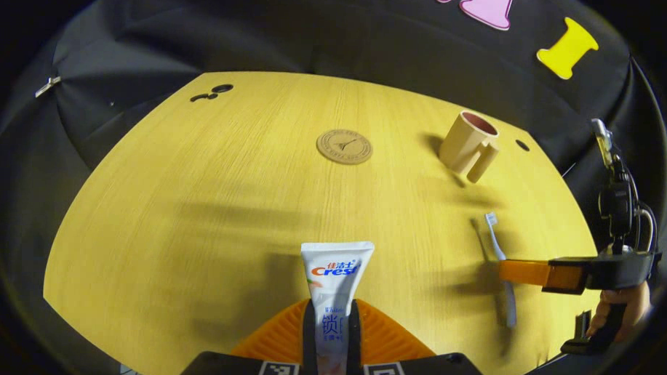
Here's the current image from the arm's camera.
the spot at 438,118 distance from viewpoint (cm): 49.9
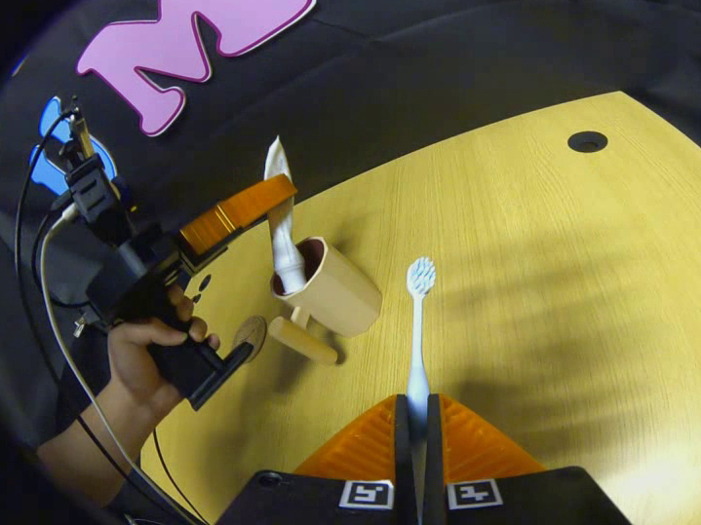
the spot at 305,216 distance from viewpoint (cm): 59.2
